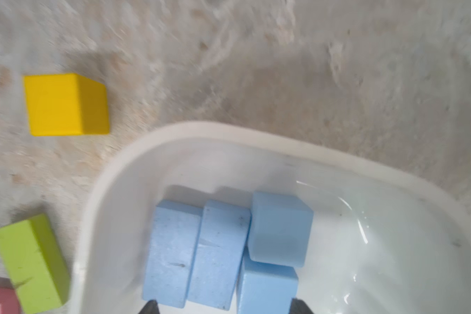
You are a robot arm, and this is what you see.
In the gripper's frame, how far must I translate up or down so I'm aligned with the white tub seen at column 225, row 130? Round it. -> 0.06 m up
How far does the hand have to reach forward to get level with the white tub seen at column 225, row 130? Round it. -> around 0.02 m
